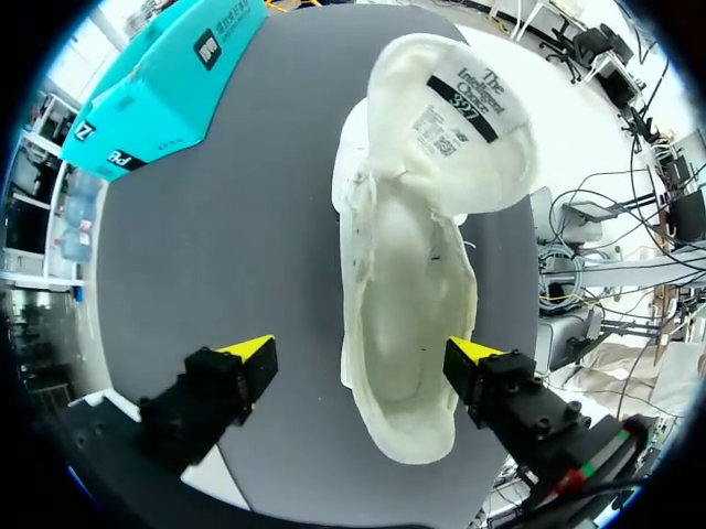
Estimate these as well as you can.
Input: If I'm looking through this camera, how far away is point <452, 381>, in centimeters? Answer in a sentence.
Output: The camera is separated from point <452, 381> by 9.0 cm.
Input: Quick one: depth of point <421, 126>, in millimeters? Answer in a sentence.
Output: Point <421, 126> appears at a camera distance of 93 mm.
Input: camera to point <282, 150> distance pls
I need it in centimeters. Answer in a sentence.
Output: The estimated depth of point <282, 150> from the camera is 22.6 cm.
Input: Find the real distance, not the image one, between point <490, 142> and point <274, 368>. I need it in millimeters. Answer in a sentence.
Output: From point <490, 142> to point <274, 368> it is 138 mm.
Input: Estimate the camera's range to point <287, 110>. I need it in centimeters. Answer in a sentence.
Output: In camera coordinates, point <287, 110> has a depth of 23.1 cm.
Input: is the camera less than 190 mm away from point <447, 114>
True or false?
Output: True.
